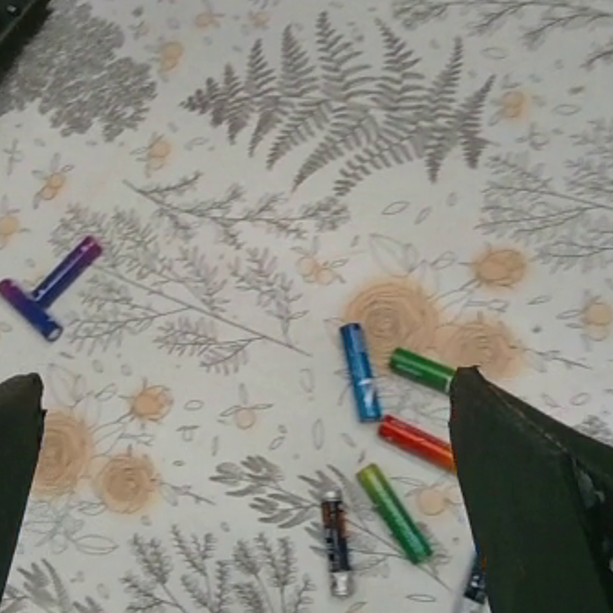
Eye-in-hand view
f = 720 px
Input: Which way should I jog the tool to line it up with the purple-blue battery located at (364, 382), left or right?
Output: That's right.
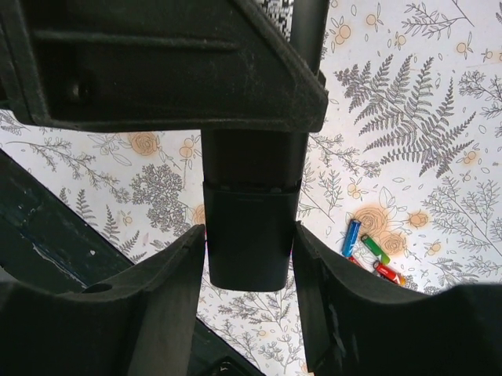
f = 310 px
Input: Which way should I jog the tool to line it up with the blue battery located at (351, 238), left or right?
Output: That's right.
